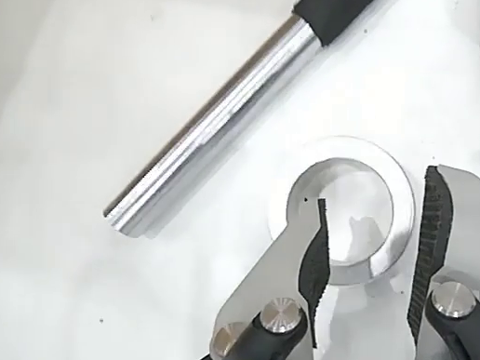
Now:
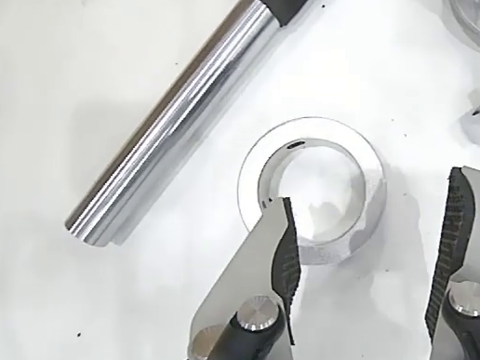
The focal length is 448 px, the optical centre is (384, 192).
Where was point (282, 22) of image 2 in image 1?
[324, 42]
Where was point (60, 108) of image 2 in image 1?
[120, 110]
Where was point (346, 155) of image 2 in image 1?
[376, 177]
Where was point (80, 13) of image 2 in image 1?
[149, 27]
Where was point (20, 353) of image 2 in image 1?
[49, 333]
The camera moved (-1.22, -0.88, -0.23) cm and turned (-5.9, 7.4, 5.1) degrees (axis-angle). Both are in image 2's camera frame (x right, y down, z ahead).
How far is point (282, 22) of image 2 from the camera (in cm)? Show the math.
Match in image 1: (324, 42)
Lens distortion: small
Corrected for the turn = (324, 42) rotated by (5.9, -7.4, -5.1) degrees = (244, -7)
Shift in x = 244 - 282 = -38 px
Pixels from centre = 244 - 384 = -140 px
Depth = (focal length * move right - pixels from centre * move ahead) / shift = (448 * (-1.22) - (-140) * (-0.23)) / (-38) = (-546.56 - 32.2) / (-38) = -578.76 / (-38) = 15.2 cm
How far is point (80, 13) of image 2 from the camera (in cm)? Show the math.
Match in image 1: (149, 27)
Lens distortion: too large to triangulate
Depth ≈ 16.2 cm
